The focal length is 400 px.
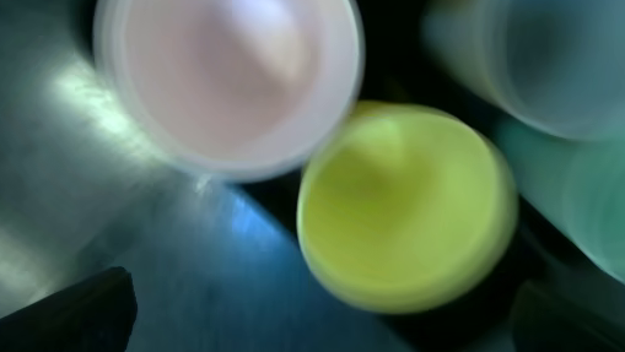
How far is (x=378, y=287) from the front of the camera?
0.544ft

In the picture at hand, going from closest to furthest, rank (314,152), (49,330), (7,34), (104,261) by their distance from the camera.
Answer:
(49,330)
(314,152)
(7,34)
(104,261)

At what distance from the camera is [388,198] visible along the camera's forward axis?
0.176 metres

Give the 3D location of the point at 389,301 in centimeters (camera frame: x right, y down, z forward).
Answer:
(3.2, 5.3, 16.7)

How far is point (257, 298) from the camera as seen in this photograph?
0.264m

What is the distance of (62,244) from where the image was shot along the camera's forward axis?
9.17 inches

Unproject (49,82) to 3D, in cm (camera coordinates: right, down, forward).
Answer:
(-13.9, -4.9, 20.6)

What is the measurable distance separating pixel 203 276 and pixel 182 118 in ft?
0.468

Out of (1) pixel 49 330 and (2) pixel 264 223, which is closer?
(1) pixel 49 330

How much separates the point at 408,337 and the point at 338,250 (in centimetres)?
16.7

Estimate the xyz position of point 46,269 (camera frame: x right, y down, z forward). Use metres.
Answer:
(-0.162, 0.057, 0.236)

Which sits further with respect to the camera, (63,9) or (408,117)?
(63,9)

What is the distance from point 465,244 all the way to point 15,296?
260mm

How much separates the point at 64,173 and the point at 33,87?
0.048 meters

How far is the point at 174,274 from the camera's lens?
25.0 cm

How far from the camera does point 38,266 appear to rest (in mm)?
235

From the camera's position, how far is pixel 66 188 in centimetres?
22.4

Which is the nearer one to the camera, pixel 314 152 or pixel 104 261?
pixel 314 152

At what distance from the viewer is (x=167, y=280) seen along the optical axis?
25.0cm

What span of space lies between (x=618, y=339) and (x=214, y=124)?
0.127m

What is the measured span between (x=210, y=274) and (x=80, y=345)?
18.1 cm

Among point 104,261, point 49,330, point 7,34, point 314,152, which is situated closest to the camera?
point 49,330

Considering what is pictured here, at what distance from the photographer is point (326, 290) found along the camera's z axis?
0.270 meters
